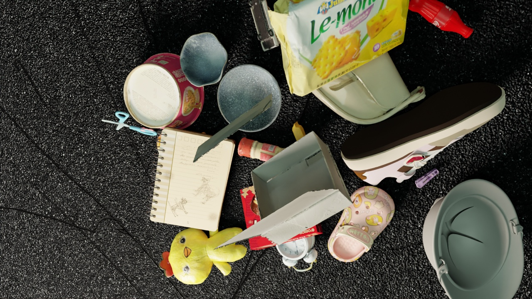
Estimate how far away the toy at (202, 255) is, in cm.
90.9
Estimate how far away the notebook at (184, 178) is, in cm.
84.6
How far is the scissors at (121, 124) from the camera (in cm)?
88.1
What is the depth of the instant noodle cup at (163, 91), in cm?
84.0
